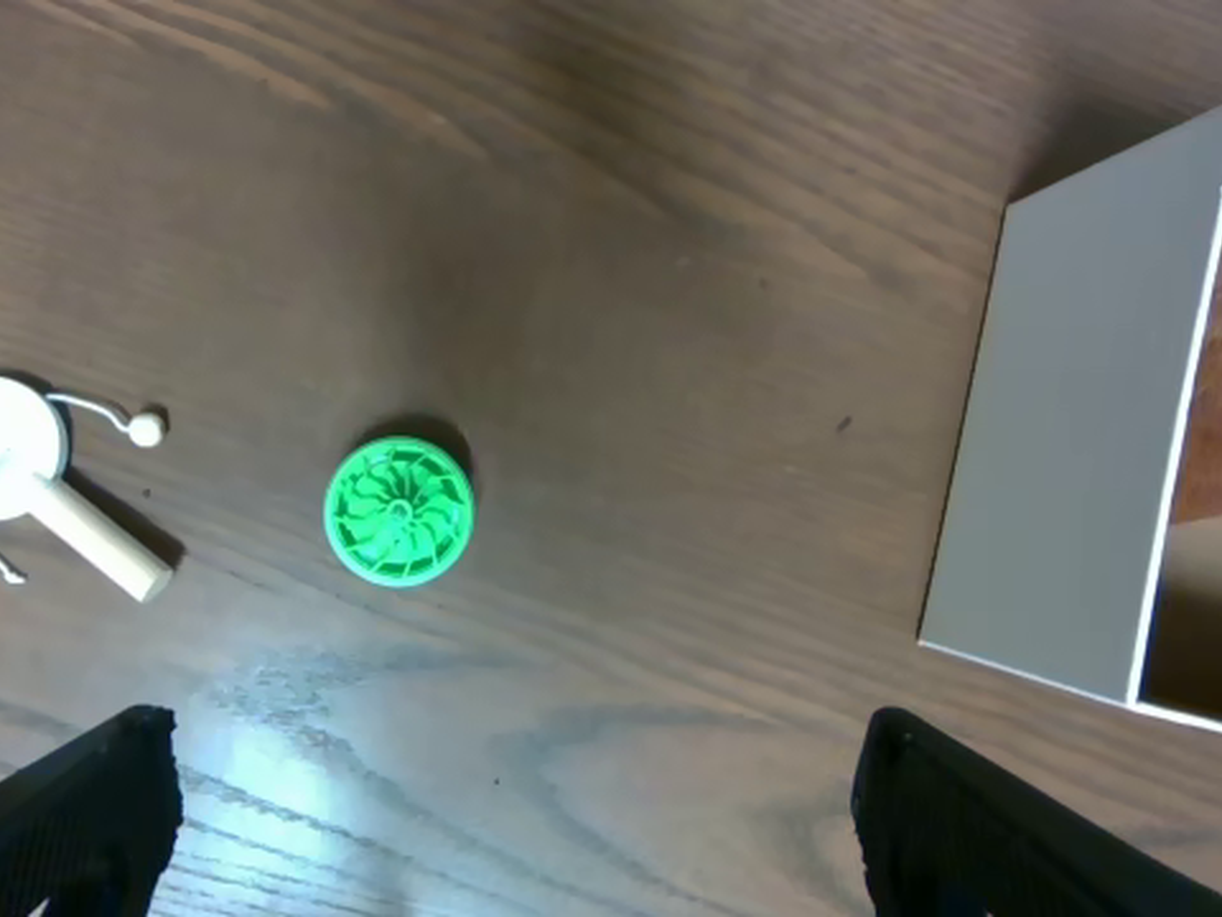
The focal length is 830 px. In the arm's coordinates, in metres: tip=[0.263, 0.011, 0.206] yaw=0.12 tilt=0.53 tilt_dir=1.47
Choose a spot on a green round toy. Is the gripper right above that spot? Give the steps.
Green round toy: at (398, 510)
Going straight down, the gripper lands at: (426, 582)
Offset right in the picture ~ -0.011 m
Offset up in the picture ~ 0.026 m
Picture right, in the arm's axes = (cos(yaw), sin(yaw)) = (cos(0.12), sin(0.12)) = (0.993, 0.120)
Picture up, in the arm's axes = (-sin(yaw), cos(yaw)) = (-0.120, 0.993)
Move = offset right * picture right + offset up * picture up = -0.011 * (0.993, 0.120) + 0.026 * (-0.120, 0.993) = (-0.014, 0.024) m
New position = tip + move = (0.263, 0.011) + (-0.014, 0.024) = (0.249, 0.035) m
Length of the move = sqrt((-0.014)**2 + 0.024**2) = 0.028 m
Lined up (within 0.02 m)? 0.028 >= 0.02, so no
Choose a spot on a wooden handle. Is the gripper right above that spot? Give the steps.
Wooden handle: at (103, 541)
Going straight down, the gripper lands at: (426, 582)
Offset right in the picture ~ -0.112 m
Offset up in the picture ~ 0.016 m
Picture right, in the arm's axes = (cos(yaw), sin(yaw)) = (cos(0.12), sin(0.12)) = (0.993, 0.120)
Picture up, in the arm's axes = (-sin(yaw), cos(yaw)) = (-0.120, 0.993)
Move = offset right * picture right + offset up * picture up = -0.112 * (0.993, 0.120) + 0.016 * (-0.120, 0.993) = (-0.113, 0.002) m
New position = tip + move = (0.263, 0.011) + (-0.113, 0.002) = (0.150, 0.013) m
Length of the move = sqrt((-0.113)**2 + 0.002**2) = 0.113 m
Lined up (within 0.02 m)? 0.113 >= 0.02, so no
